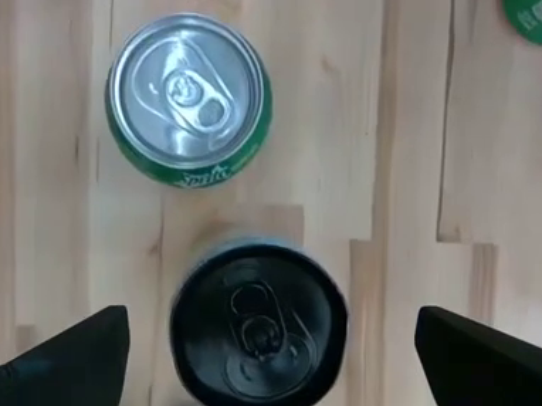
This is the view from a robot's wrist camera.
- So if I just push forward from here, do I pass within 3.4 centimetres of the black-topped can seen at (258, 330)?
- yes
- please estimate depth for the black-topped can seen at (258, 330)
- around 13.8 centimetres
